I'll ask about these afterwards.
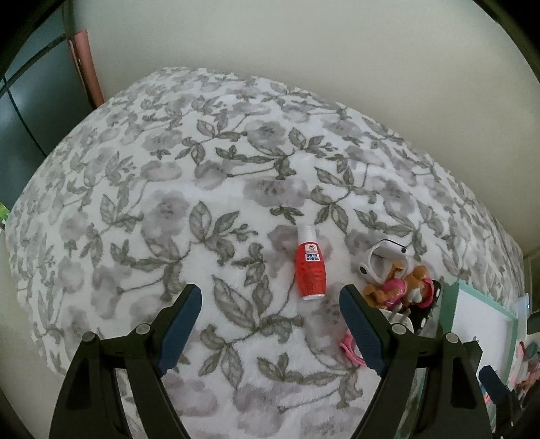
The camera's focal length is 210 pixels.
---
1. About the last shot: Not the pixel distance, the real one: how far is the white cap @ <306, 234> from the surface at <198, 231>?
11.2 centimeters
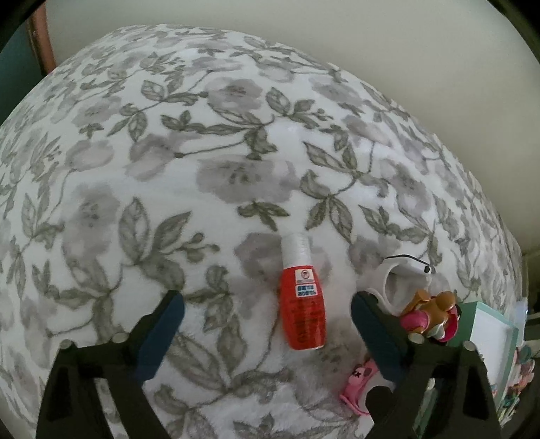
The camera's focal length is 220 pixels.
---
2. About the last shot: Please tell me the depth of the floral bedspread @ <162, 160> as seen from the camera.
15.4 centimeters
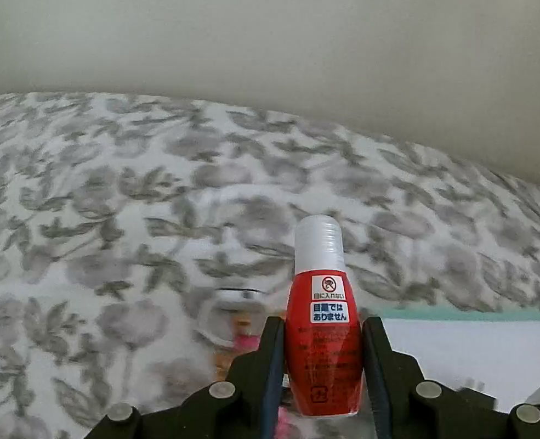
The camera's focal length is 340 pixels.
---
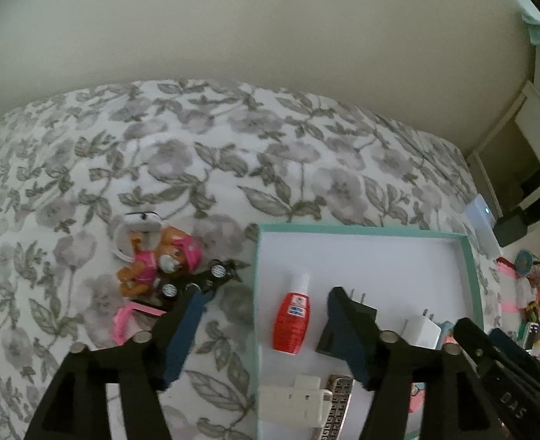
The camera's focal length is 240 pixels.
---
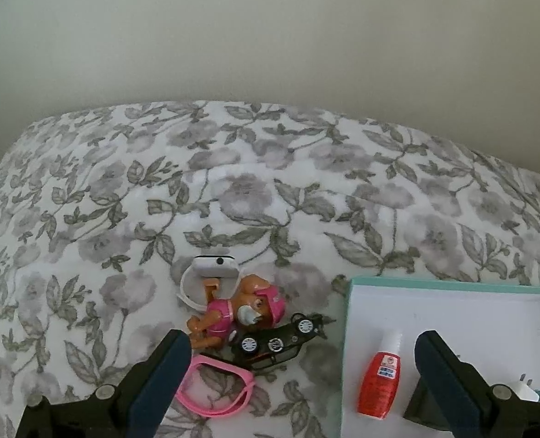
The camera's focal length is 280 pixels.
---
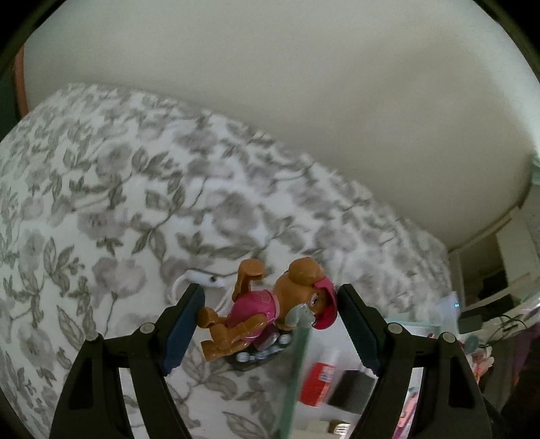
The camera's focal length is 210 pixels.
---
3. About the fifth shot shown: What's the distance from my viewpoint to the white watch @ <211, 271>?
23.1 centimeters
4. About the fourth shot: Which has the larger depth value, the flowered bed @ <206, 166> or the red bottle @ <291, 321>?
the flowered bed
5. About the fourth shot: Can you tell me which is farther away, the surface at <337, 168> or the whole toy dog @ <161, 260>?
the surface at <337, 168>
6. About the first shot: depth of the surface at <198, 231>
21.1 centimeters
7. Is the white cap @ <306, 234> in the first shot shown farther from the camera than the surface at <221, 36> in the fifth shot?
no
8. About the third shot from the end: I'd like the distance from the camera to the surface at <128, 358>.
5.8 centimeters
